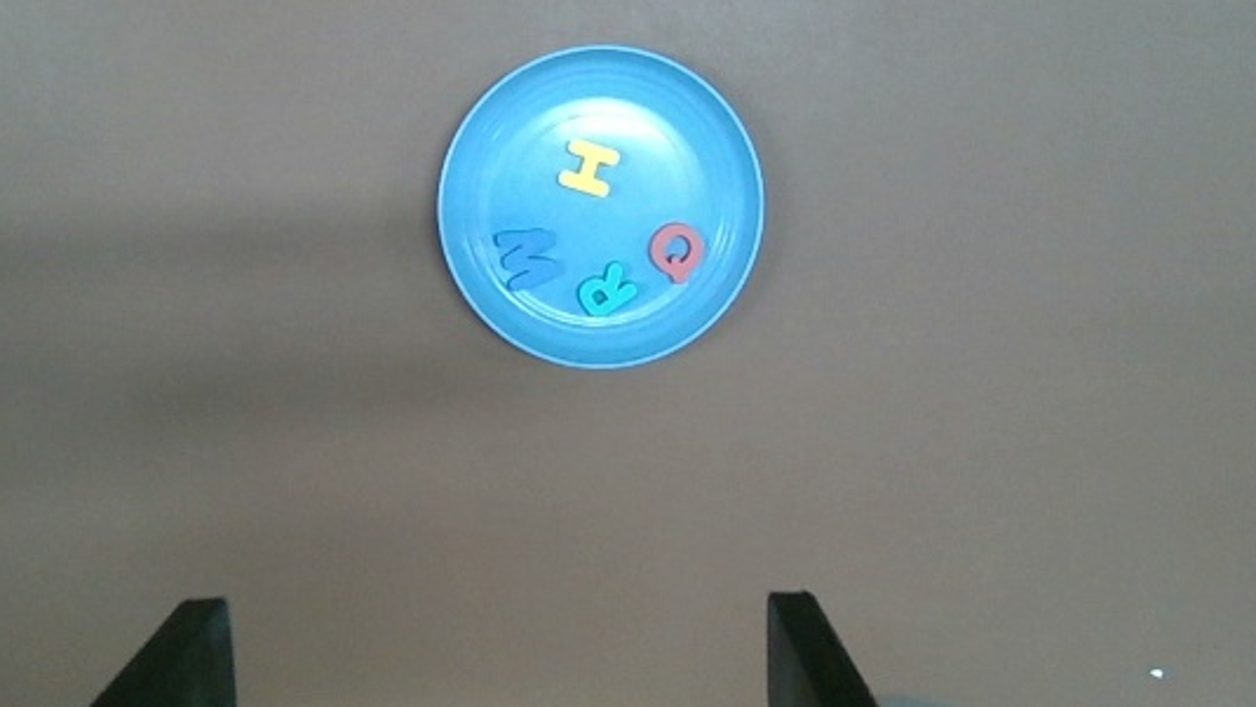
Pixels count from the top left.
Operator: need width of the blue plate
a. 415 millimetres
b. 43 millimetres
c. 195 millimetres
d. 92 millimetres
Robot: c.
